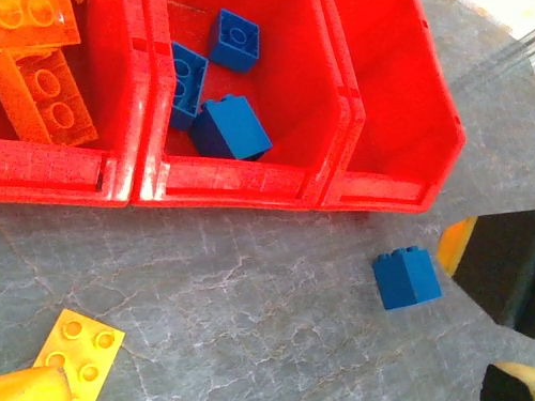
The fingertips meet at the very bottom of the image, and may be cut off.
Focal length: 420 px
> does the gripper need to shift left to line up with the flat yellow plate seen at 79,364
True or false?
true
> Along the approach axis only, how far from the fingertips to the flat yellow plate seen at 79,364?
around 7.8 cm
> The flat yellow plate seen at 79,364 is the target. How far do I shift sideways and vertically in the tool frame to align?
9.0 cm left, 6.9 cm down
